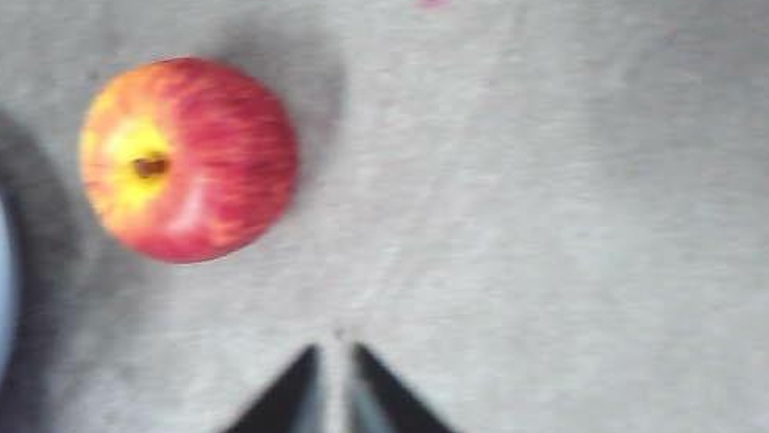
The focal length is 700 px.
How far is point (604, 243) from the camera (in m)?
0.25
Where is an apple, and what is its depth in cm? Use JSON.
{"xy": [189, 152], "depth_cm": 23.0}
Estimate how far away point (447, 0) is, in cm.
26.5
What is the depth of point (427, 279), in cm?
26.9
